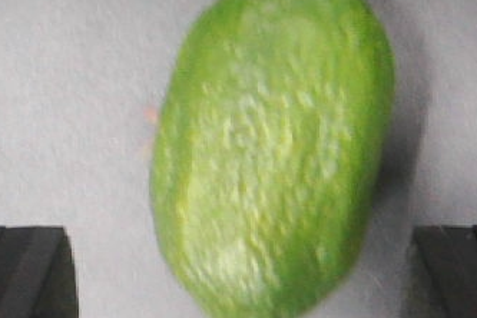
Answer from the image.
what's the forward distance to the green fruit at 278,106 from the fingertips along the gripper's axis
Answer in mm. Format: JSON
Answer:
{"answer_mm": 25}
hand lined up w/ the green fruit at 278,106 to within 10 millimeters? Format: JSON
Answer:
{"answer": false}
